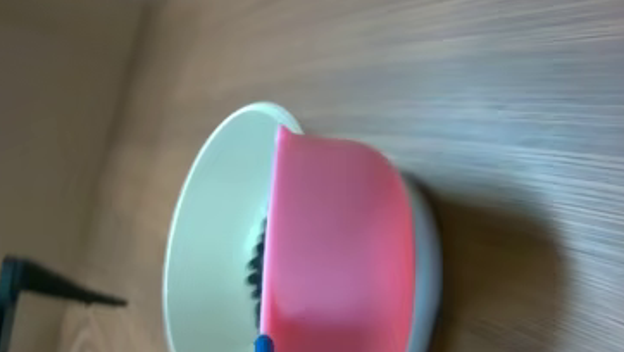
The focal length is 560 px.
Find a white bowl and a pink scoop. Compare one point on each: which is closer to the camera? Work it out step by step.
White bowl: pixel (221, 206), depth ≈ 39.9 cm
Pink scoop: pixel (340, 244), depth ≈ 13.2 cm
Comparison: 13.2 < 39.9
Closer to the camera: pink scoop
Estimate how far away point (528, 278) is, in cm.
27.0
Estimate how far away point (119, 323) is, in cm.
77.1
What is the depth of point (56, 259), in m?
1.00
